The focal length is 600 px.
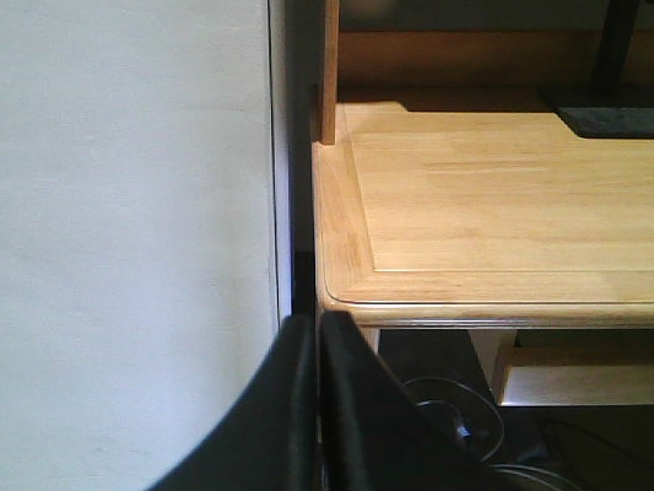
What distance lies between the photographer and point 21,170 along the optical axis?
70.4cm

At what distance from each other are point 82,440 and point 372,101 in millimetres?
670

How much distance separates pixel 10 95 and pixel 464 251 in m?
0.510

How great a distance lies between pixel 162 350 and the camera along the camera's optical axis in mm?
861

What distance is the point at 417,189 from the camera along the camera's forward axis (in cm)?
62.0

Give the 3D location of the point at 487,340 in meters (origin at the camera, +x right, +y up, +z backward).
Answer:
(0.137, -0.081, -0.534)

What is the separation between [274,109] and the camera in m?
0.694

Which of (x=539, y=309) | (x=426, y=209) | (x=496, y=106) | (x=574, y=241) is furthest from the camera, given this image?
(x=496, y=106)

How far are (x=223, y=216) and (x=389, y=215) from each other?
257 millimetres

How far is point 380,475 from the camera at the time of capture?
68mm

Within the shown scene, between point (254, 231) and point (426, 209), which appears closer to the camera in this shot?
point (426, 209)

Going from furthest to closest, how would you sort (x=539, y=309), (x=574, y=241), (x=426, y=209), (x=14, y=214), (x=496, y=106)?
(x=496, y=106)
(x=14, y=214)
(x=426, y=209)
(x=574, y=241)
(x=539, y=309)

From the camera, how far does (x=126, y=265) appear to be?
78.4 cm

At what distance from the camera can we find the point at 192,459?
0.241 ft

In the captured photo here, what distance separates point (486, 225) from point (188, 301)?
16.88 inches

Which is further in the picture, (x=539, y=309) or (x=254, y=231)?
(x=254, y=231)

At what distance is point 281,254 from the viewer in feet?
2.800

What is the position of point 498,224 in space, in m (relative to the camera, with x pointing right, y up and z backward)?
(0.158, 0.020, -0.564)

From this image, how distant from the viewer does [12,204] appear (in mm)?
728

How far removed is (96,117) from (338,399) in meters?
0.658

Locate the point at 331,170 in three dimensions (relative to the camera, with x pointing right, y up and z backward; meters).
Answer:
(0.006, 0.082, -0.654)

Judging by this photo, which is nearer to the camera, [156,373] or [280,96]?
[280,96]

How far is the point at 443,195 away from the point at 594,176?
0.171m
